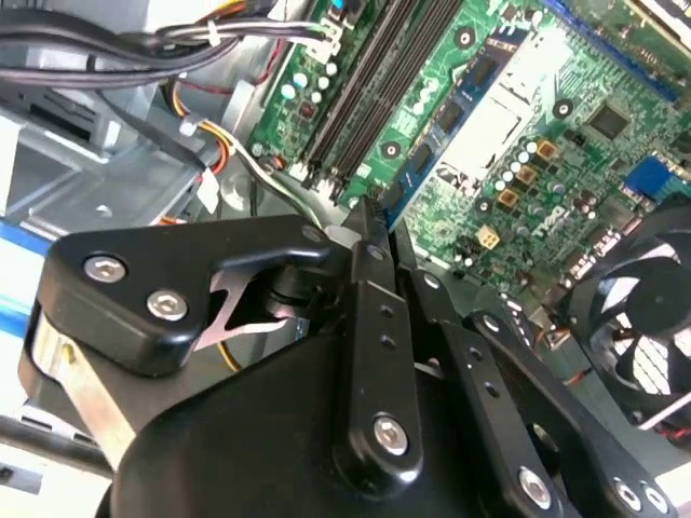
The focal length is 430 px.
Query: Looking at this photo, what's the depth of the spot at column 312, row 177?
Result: 0.270 m.
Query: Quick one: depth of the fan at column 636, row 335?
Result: 0.217 m.
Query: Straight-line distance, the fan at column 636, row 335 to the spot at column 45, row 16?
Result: 0.293 m.
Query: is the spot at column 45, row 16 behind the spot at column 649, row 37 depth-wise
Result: No.
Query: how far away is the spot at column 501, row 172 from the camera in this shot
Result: 0.275 m.
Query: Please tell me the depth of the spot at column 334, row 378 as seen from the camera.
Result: 0.081 m.
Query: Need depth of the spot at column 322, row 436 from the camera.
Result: 0.068 m.
